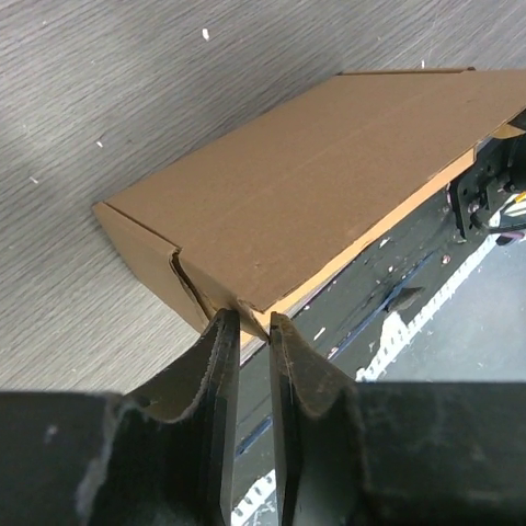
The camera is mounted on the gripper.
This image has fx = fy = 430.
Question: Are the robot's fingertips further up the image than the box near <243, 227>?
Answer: no

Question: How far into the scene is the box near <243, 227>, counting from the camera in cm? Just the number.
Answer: 15.4

